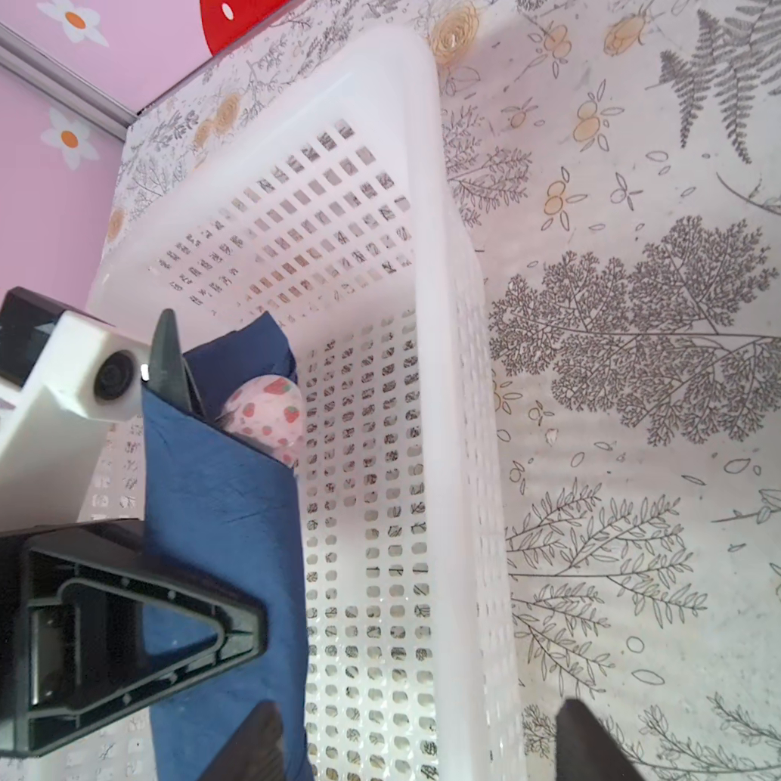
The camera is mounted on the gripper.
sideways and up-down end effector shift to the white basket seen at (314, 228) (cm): 5.2 to the left, then 6.1 up
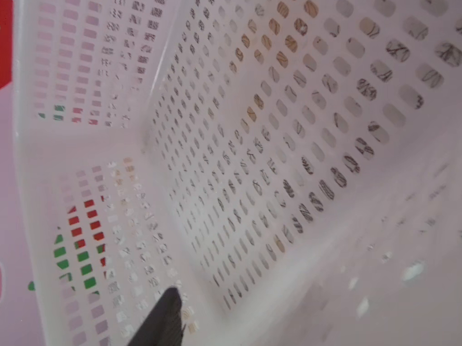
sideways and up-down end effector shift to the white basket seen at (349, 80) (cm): 5.0 to the right, then 4.2 up
